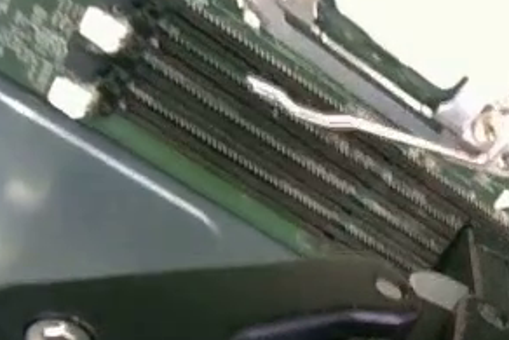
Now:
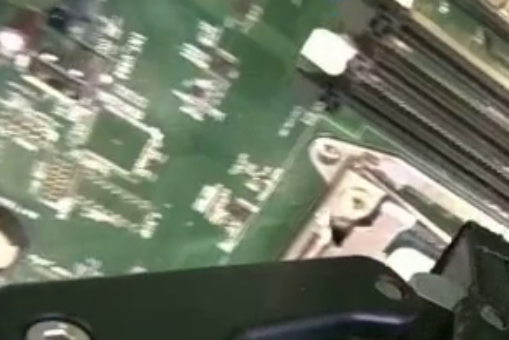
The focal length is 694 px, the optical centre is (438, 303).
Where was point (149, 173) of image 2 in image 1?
out of view
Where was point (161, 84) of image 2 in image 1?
out of view
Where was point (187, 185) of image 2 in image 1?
out of view
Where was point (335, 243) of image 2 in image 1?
out of view
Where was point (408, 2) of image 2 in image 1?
out of view
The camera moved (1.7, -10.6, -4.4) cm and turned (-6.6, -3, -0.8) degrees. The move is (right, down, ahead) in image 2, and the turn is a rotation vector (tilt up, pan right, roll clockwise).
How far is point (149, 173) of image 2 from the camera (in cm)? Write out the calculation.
Match in image 1: out of view, so can't triangulate
Depth by eye ≈ 18.4 cm
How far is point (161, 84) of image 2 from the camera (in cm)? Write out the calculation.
Match in image 1: out of view, so can't triangulate
Depth by eye ≈ 16.8 cm
